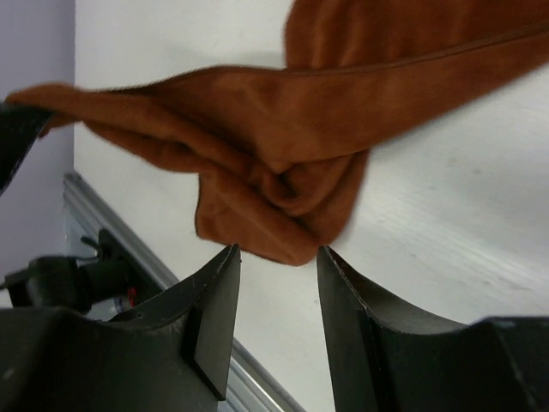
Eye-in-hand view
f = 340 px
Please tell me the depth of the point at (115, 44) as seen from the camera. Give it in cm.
47.3 cm
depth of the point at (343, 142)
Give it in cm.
22.6 cm
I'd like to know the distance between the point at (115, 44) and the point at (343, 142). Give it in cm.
41.7 cm
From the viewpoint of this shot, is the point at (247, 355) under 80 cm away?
yes
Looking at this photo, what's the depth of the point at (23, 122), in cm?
25.0 cm
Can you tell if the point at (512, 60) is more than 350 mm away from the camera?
no
